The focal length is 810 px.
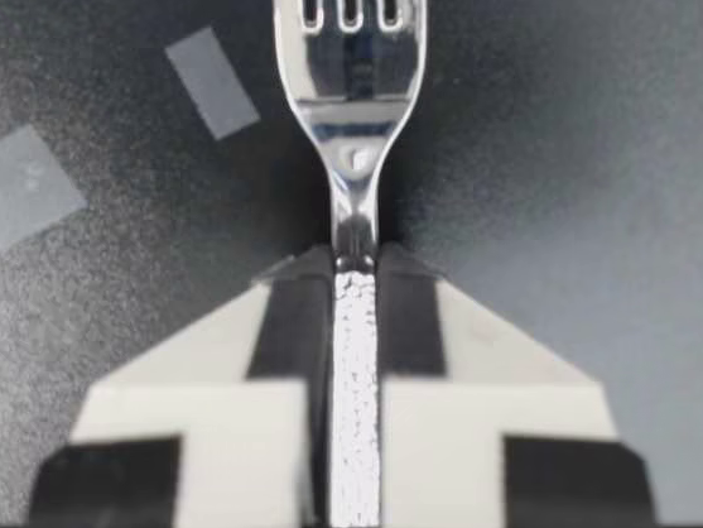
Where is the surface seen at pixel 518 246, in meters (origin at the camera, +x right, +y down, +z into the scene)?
(0.034, -0.003, 0.165)

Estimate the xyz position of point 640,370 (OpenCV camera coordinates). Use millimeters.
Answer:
(64, 24, 179)

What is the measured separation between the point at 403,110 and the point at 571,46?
0.131 ft

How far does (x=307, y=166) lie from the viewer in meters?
0.158

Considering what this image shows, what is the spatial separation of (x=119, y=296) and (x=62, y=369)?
0.024 meters

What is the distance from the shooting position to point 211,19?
0.145 metres

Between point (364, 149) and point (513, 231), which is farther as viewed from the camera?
point (513, 231)

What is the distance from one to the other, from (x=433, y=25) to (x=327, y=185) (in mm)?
36

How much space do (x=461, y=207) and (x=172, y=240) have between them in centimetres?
5.9

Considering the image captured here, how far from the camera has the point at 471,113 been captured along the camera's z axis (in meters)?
0.153

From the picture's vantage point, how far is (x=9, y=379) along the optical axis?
179mm

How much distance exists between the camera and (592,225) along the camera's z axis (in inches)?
6.43

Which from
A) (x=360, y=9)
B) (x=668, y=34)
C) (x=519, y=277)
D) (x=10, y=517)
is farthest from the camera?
(x=10, y=517)

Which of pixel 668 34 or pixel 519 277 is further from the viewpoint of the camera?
pixel 519 277

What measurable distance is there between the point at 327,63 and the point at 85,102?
0.174 feet

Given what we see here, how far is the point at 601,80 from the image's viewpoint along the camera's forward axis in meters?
0.150

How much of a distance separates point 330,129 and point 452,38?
0.111ft

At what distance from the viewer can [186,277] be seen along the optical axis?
0.553 feet

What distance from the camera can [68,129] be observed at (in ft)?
0.505

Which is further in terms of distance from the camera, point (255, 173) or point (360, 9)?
point (255, 173)

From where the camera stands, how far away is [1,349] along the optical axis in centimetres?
17.6

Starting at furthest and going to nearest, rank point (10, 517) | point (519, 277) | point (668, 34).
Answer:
point (10, 517) > point (519, 277) > point (668, 34)

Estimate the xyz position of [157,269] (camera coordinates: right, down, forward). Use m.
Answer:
(-0.040, 0.001, 0.167)
